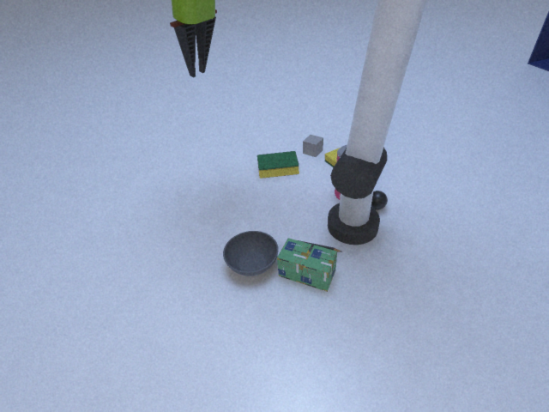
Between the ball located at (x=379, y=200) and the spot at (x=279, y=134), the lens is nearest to the ball located at (x=379, y=200).
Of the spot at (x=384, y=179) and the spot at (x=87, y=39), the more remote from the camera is the spot at (x=87, y=39).
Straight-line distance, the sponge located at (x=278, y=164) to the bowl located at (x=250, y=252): 28 cm.
